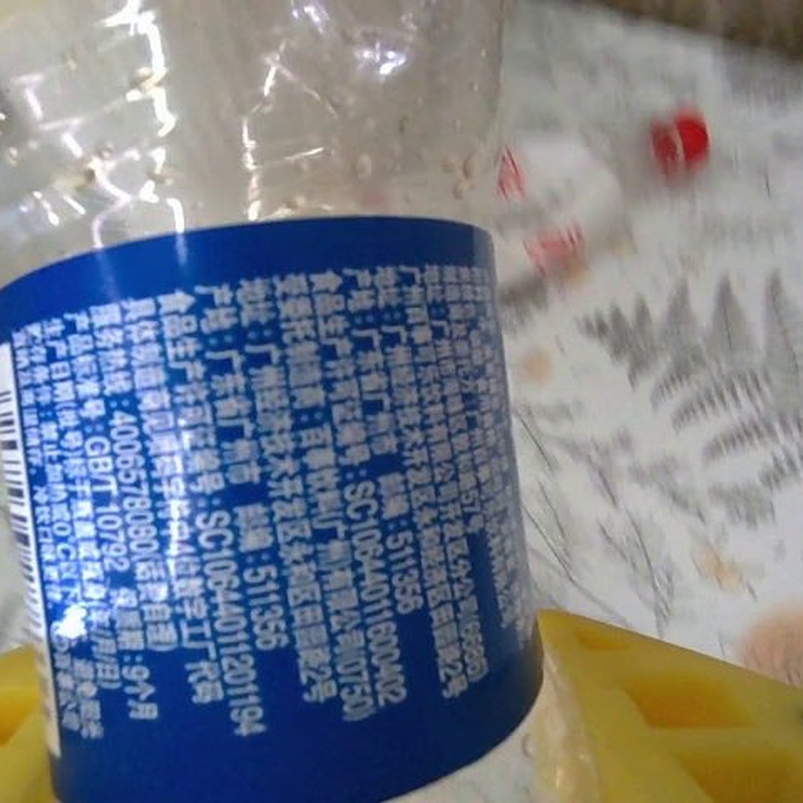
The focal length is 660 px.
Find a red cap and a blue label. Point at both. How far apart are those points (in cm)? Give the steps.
Red cap: pixel (680, 138), depth ≈ 30.9 cm
Blue label: pixel (256, 422), depth ≈ 5.2 cm
Offset in the image plane ≈ 21.7 cm
Depth offset = 30.9 - 5.2 = 25.7 cm
Distance = √(offset in the image plane² + depth offset²) = √(21.7² + 25.7²) = 33.6 cm
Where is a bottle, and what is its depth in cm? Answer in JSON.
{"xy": [214, 208], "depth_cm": 5.7}
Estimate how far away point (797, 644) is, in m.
0.22
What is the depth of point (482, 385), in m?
0.07
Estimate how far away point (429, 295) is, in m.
0.06
